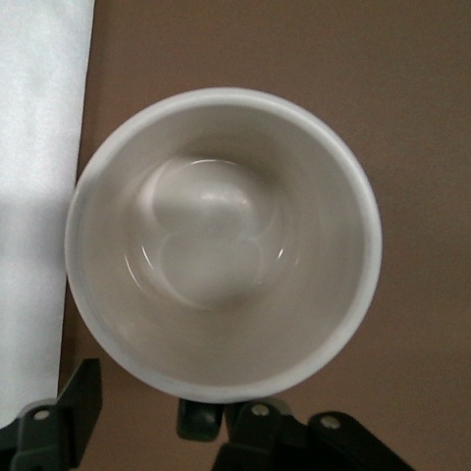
The white mug — how wide is it in reality in m?

0.093 m

At what distance from the camera does the white mug appear in m?

0.197 m

